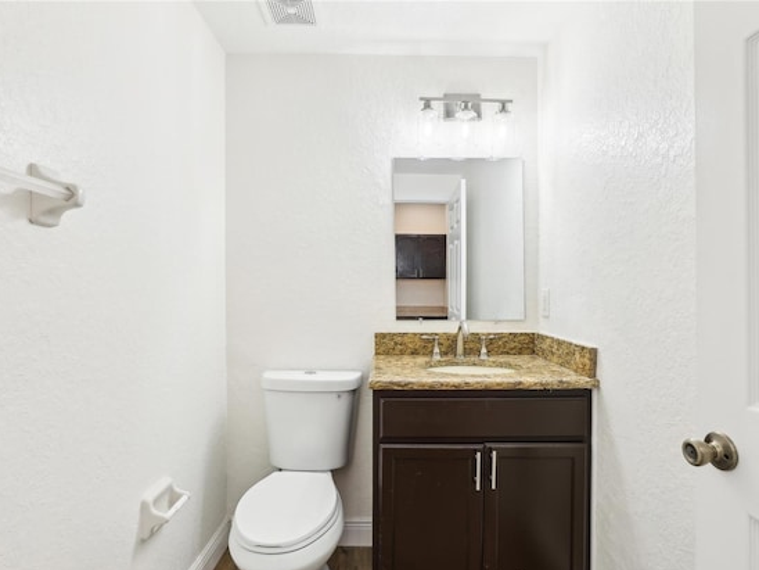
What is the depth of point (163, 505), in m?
1.406
